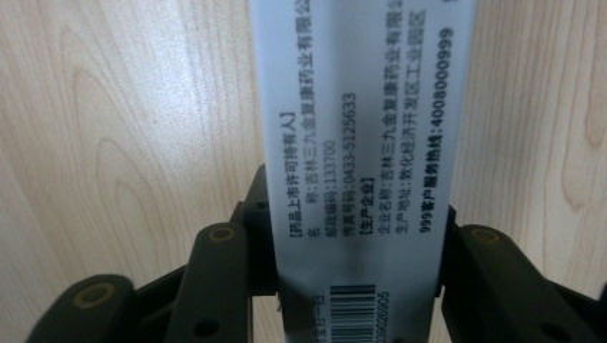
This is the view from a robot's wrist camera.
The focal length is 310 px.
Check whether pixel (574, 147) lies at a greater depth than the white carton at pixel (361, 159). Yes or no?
yes
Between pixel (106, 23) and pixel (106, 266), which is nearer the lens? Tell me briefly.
Pixel (106, 23) is nearer.
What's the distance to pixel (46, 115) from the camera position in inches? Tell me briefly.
Maybe 5.3 inches.
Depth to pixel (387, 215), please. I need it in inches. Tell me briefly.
Around 2.5 inches.
